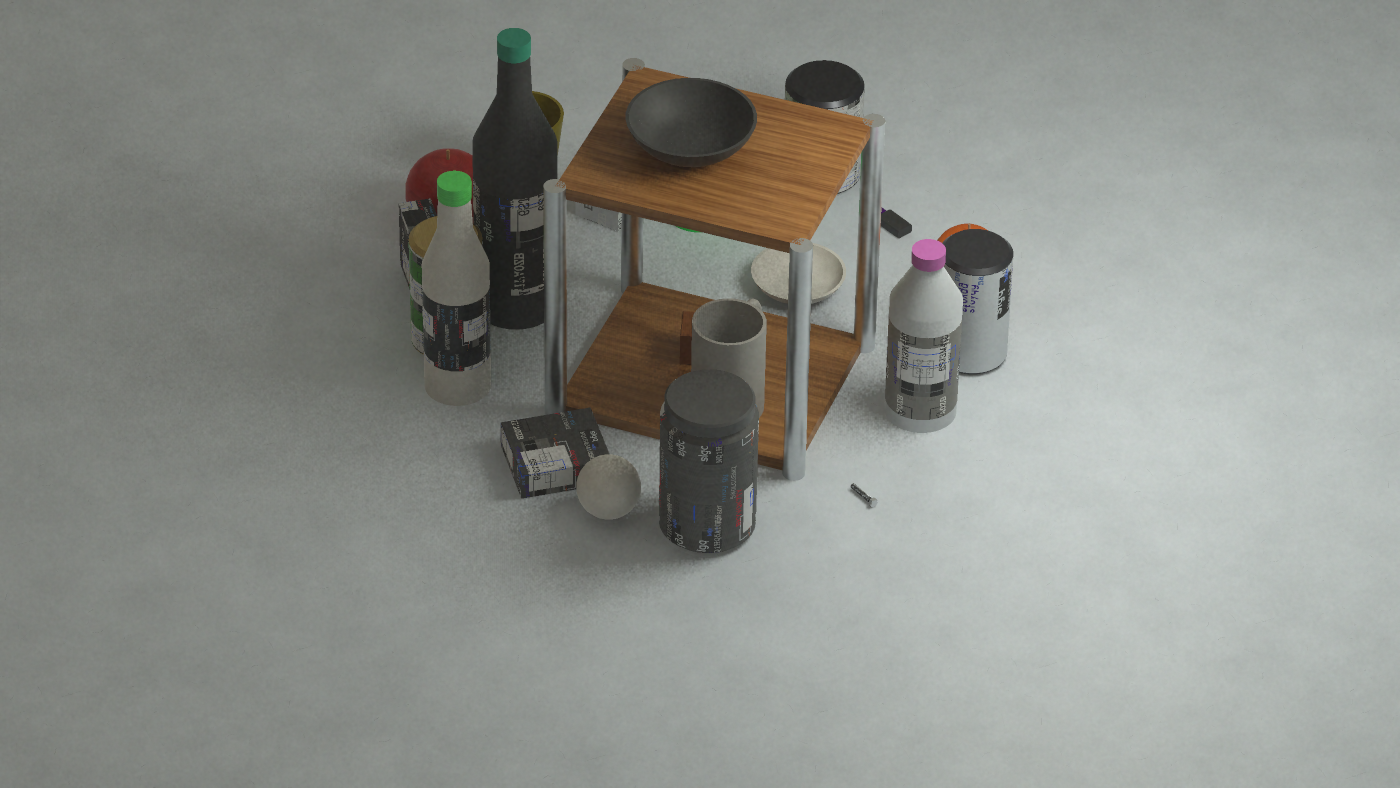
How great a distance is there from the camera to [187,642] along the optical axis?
4.65 m

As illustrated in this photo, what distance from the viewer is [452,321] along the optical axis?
4833mm

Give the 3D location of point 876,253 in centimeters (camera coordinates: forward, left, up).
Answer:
(489.0, -15.8, 12.6)

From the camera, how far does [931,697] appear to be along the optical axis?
460.9 cm

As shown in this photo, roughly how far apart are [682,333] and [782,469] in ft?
0.55

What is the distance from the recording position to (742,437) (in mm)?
4670

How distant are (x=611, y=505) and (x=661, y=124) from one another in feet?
1.11

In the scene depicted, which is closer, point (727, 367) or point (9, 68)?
point (727, 367)

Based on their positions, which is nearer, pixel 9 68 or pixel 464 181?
pixel 464 181

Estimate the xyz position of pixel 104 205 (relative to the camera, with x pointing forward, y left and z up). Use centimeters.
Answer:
(511.2, 55.8, 17.6)

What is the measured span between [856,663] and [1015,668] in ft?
0.44

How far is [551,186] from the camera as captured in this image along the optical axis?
4.72 metres

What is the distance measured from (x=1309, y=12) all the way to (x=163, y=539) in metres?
1.34

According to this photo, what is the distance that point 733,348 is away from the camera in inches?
188.88

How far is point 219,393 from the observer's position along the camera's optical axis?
16.087 ft

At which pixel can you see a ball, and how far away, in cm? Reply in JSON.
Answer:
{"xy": [608, 486], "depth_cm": 474.1}

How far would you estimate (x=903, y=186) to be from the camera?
5.15 m
